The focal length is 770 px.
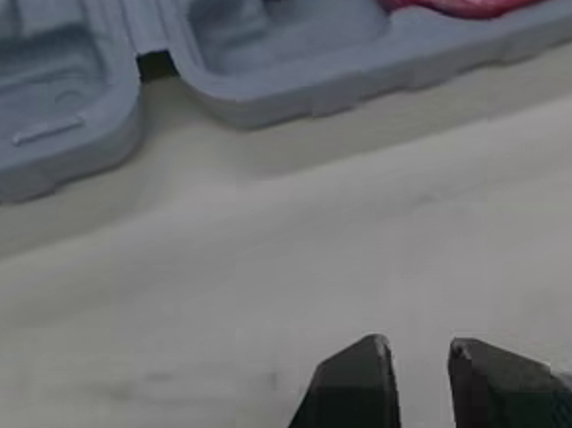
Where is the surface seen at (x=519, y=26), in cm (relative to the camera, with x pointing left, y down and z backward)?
(-5.5, -4.4, -18.1)

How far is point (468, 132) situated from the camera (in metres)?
0.191

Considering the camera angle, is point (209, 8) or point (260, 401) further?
point (209, 8)

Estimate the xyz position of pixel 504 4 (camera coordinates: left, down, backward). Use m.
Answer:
(-0.052, -0.049, -0.182)

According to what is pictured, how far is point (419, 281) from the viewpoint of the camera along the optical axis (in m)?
0.178

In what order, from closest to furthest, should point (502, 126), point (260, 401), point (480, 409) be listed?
point (480, 409)
point (260, 401)
point (502, 126)

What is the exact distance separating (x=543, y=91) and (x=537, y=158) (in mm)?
19

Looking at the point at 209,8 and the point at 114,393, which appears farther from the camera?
the point at 209,8

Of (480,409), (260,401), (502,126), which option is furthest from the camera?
(502,126)

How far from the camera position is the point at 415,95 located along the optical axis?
19.6cm

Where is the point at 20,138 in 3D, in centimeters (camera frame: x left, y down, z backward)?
(5.6, -1.6, -17.1)

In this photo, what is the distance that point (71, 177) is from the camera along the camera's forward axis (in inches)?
7.29

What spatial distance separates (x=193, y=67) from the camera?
180 mm

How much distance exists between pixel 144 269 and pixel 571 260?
3.99 inches

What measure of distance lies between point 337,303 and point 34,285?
0.070 metres

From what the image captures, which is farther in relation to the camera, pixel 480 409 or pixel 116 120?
pixel 116 120

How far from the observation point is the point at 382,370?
0.080 m

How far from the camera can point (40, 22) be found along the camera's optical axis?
0.191m

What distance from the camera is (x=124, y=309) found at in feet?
0.586

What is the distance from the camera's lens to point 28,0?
7.54 inches

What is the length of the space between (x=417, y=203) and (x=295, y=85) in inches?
1.58

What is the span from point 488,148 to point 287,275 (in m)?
0.060

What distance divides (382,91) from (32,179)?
0.084 metres
